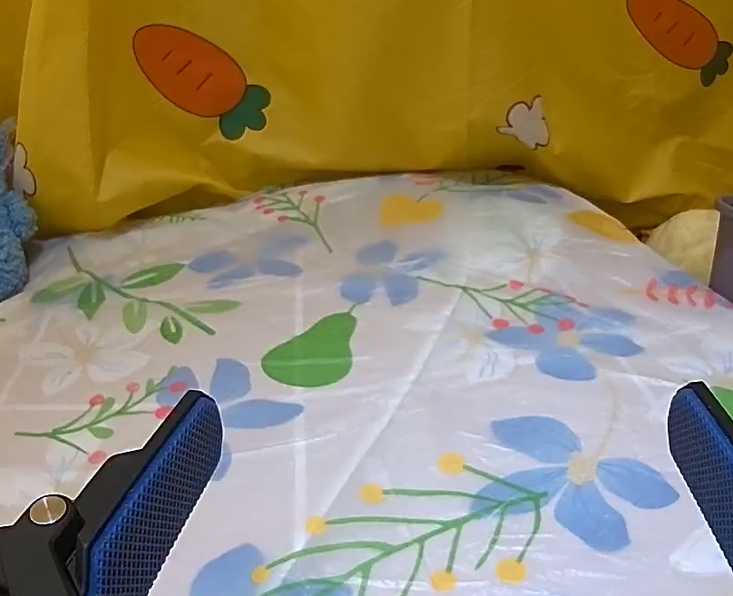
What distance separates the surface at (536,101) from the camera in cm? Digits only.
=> 49.9
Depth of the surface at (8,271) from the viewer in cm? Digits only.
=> 41.8
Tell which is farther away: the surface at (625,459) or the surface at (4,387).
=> surface at (4,387)
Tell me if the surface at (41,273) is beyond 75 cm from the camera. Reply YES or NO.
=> NO
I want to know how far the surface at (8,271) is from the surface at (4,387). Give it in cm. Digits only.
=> 14.0
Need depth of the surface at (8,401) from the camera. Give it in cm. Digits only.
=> 31.4
